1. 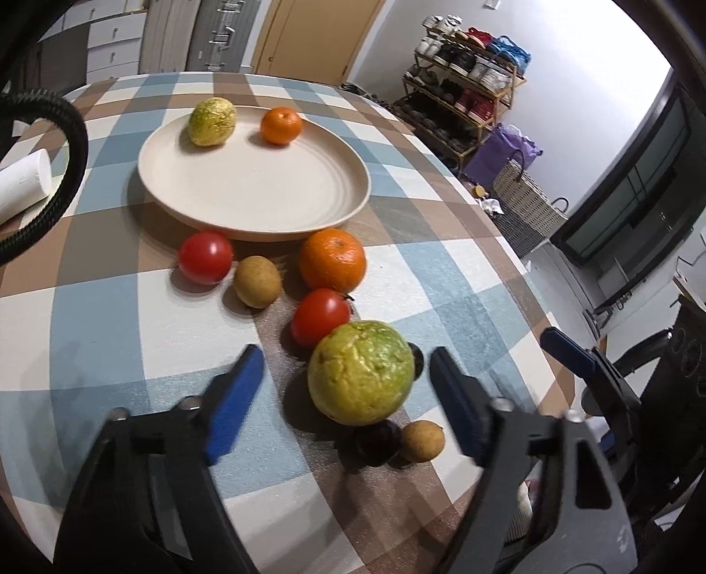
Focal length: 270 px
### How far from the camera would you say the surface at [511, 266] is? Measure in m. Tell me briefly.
0.354 m.

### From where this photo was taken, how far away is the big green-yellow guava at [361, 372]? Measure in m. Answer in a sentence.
It's roughly 0.112 m from the lens.

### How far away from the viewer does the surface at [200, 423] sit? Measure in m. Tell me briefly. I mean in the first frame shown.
0.063 m or so.

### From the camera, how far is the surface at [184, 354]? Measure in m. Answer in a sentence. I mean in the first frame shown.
The surface at [184, 354] sits about 0.131 m away.

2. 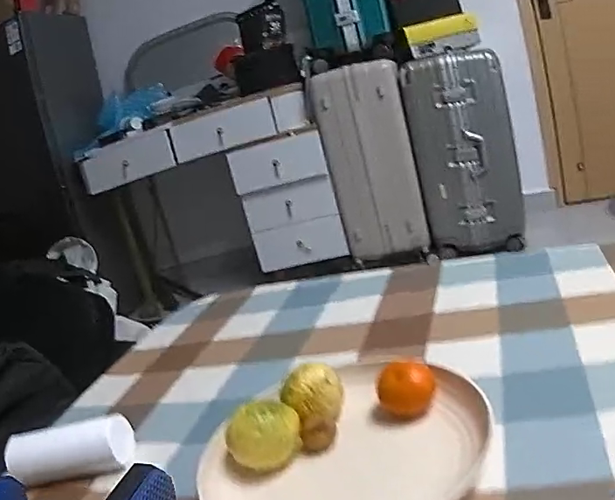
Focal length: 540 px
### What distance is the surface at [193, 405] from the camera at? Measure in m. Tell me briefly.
0.502 m or so.

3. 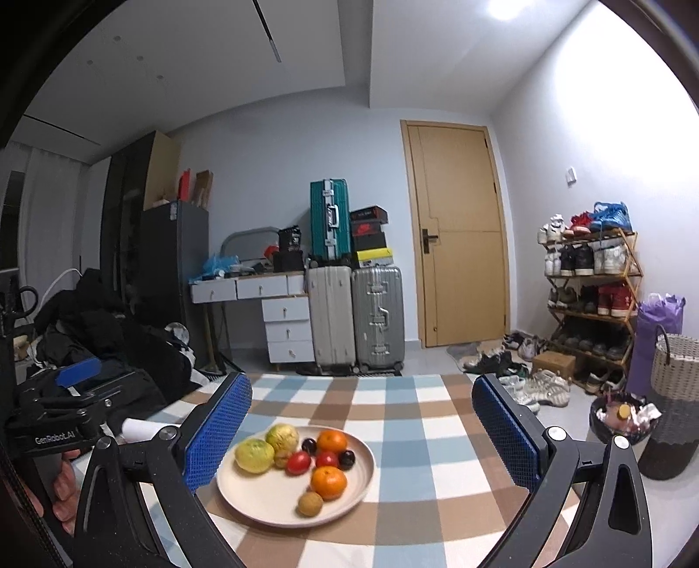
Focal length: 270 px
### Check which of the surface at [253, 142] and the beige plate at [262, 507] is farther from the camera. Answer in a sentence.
The surface at [253, 142] sits farther back.

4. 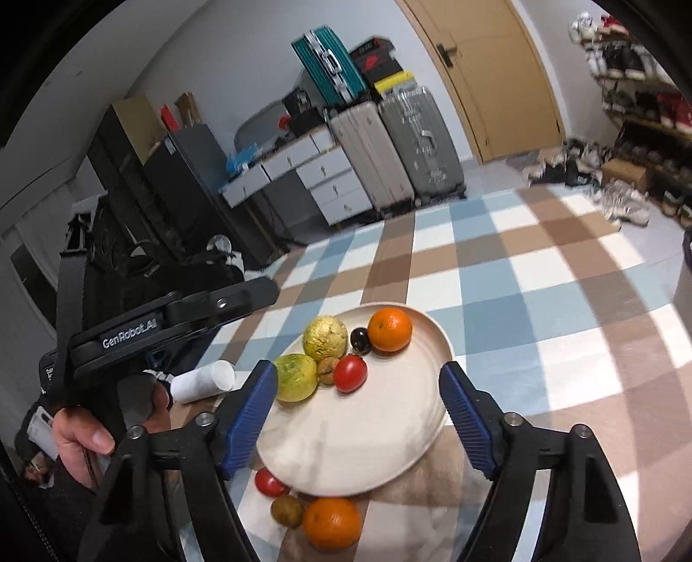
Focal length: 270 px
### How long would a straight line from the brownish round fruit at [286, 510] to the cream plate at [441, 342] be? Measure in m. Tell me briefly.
~0.194 m

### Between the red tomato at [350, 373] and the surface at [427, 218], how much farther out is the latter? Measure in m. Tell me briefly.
By about 0.218 m.

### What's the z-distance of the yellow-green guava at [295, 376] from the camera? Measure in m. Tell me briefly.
Close to 0.241 m.

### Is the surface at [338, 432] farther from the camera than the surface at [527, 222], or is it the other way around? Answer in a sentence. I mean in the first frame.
It's the surface at [527, 222].

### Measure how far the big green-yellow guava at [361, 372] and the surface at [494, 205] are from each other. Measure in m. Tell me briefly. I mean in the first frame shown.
Somewhere around 1.093 m.

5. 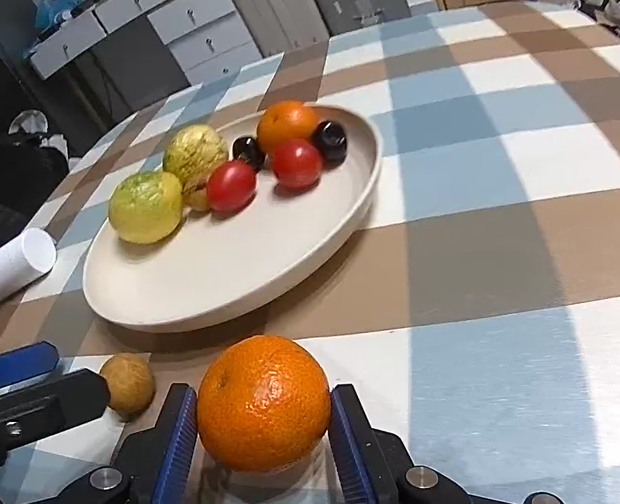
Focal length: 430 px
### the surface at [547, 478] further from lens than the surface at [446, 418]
No.

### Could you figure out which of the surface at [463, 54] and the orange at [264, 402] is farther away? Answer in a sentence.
I think the surface at [463, 54].

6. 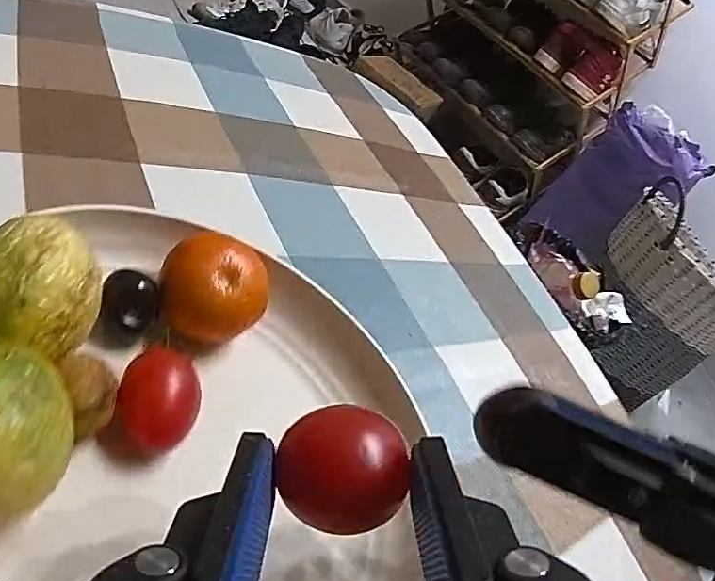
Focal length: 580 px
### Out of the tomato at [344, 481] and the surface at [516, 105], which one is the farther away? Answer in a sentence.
The surface at [516, 105], it's more distant.

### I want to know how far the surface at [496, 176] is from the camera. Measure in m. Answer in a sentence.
Its depth is about 1.811 m.

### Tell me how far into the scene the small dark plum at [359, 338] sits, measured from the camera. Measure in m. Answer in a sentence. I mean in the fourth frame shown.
Its depth is about 0.266 m.

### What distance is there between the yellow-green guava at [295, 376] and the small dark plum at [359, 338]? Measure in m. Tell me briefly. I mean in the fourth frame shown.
Best guess: 0.074 m.

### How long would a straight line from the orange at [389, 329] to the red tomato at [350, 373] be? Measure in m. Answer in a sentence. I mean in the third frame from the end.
It comes to 0.054 m.

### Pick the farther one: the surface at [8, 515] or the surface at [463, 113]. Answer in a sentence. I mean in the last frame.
I'd go with the surface at [463, 113].

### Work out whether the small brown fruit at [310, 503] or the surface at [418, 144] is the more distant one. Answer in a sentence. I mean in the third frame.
The farther one is the surface at [418, 144].

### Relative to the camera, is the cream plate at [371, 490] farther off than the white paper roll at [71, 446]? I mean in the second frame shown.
No.

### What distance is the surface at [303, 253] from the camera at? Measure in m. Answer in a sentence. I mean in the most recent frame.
The depth is 0.344 m.

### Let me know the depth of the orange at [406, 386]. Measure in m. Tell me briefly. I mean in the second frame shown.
Roughly 0.371 m from the viewpoint.

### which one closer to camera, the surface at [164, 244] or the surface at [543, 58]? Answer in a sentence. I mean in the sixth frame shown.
The closer one is the surface at [164, 244].

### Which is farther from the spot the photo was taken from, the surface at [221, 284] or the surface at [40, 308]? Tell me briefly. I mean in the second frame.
Looks like the surface at [221, 284].

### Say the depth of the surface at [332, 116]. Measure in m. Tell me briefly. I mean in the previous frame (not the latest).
Approximately 0.287 m.

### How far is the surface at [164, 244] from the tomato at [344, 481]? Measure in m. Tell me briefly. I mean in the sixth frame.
Straight line: 0.167 m.

